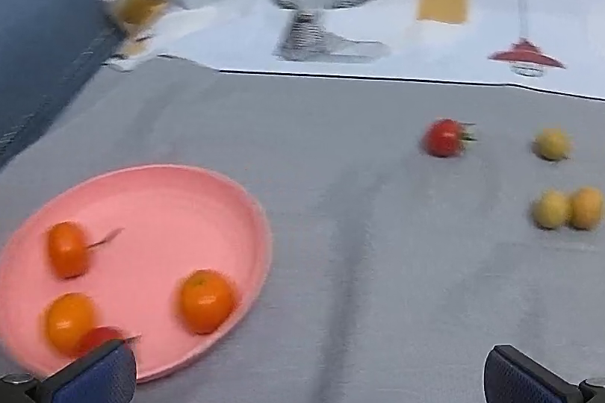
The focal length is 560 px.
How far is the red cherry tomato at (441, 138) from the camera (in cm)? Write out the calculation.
True span ~ 4.2 cm
Edge pixels: (423, 138), (473, 138)
Span in the image = 473 - 423 = 50 px
Depth = focal length * true span / span in the image = 560 * 4.2 / 50 = 47.0 cm
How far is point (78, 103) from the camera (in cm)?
56.6
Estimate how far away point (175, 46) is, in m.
0.639
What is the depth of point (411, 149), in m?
0.468
